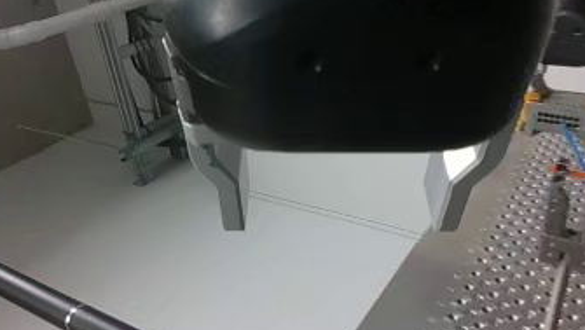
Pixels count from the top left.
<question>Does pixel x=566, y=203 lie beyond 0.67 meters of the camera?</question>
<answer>nope</answer>
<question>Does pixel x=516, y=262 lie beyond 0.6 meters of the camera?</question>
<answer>nope</answer>
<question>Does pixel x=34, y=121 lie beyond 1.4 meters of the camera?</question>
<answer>yep</answer>
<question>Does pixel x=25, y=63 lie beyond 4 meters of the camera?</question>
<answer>nope</answer>
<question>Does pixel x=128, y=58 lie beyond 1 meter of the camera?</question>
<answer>yep</answer>
